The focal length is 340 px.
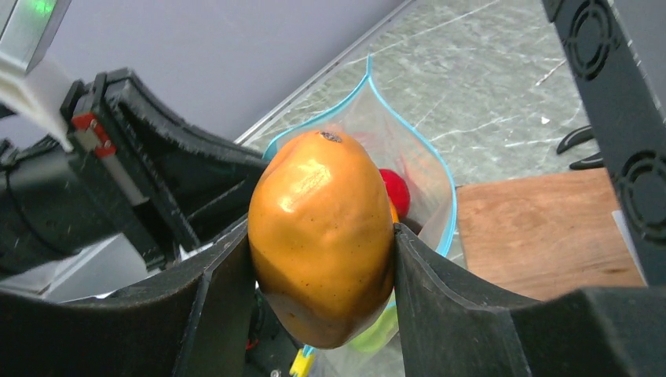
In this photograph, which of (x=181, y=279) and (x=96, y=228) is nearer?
(x=181, y=279)

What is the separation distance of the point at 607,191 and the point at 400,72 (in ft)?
1.12

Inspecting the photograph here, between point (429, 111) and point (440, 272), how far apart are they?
0.47m

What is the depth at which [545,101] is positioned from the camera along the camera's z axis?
490mm

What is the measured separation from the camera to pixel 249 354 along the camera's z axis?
0.41 metres

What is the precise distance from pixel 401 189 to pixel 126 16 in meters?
0.40

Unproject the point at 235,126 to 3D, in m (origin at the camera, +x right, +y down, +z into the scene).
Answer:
(-0.189, -0.109, 0.619)

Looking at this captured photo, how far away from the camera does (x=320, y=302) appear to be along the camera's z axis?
11.3 centimetres

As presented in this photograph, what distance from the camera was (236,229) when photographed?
130 mm

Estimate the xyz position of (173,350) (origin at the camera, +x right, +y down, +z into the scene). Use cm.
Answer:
(-3.3, 3.3, 6.7)

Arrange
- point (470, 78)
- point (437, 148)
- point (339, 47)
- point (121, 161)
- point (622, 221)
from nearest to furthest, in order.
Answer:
point (121, 161) < point (622, 221) < point (437, 148) < point (470, 78) < point (339, 47)

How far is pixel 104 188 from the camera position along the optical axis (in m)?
0.16

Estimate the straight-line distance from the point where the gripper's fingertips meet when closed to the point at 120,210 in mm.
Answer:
101

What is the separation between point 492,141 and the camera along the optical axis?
480 millimetres

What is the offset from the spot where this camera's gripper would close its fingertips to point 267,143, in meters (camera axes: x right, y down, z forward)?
(-0.115, -0.092, 0.423)

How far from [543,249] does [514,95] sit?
241 millimetres

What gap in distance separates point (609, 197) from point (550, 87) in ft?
0.62

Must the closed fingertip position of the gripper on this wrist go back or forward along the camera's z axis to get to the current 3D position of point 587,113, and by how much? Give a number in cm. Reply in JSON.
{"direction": "forward", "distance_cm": 2.0}

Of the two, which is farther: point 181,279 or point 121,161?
point 121,161

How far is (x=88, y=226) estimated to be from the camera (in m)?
0.17

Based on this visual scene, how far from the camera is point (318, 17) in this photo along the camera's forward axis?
596mm

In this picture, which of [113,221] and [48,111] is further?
[113,221]

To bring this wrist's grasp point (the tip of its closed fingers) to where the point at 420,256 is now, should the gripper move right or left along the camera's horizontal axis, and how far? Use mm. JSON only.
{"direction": "right", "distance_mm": 30}

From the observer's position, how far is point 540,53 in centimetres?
53.2

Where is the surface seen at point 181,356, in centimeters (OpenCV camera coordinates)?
(-3.3, 3.6, 7.1)

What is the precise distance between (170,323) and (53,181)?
0.464ft

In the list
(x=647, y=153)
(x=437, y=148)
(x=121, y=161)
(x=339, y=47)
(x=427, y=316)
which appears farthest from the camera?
(x=339, y=47)
